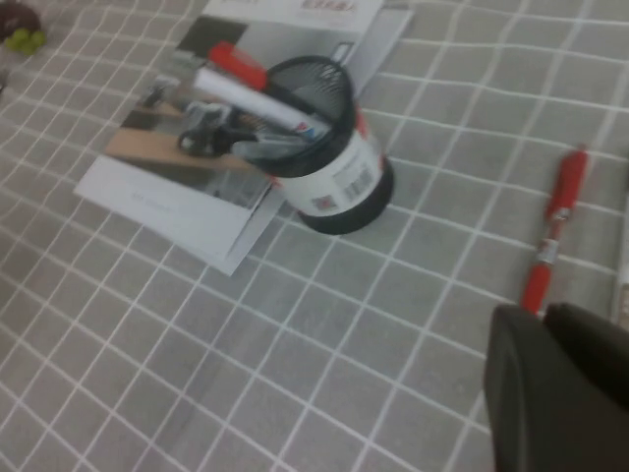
Operator: Can you tell if the surface at 403,93 is more than 720 millimetres away from the camera? Reply YES or NO.
Robot: NO.
Operator: So which is further, the surface at 210,332 or the surface at 612,191?
Robot: The surface at 210,332.
Operator: Order the surface at 102,113 and the surface at 603,311 by distance to the camera: which is closest?
Robot: The surface at 603,311.
